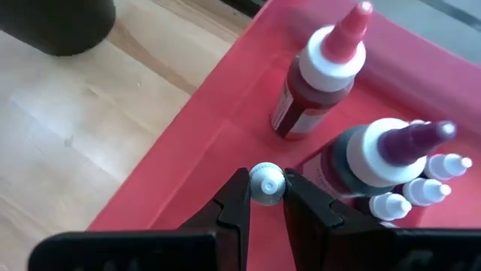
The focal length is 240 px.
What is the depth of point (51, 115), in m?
0.197
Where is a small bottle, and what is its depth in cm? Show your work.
Pixel: (446, 165)
Edge pixels: (446, 154), (446, 180)
Apparent size = 180 - 154 = 26 px
Actual size ~ 1.7 cm
Distance from the camera = focal length * actual size / apparent size = 240 * 1.7 / 26 = 15.7 cm
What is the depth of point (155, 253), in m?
0.036
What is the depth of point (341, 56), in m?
0.104
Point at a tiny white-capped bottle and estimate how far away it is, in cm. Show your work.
Pixel: (425, 191)
Edge pixels: (426, 179), (426, 205)
Apparent size = 205 - 179 = 26 px
Actual size ~ 1.6 cm
Distance from the camera = focal length * actual size / apparent size = 240 * 1.6 / 26 = 14.8 cm
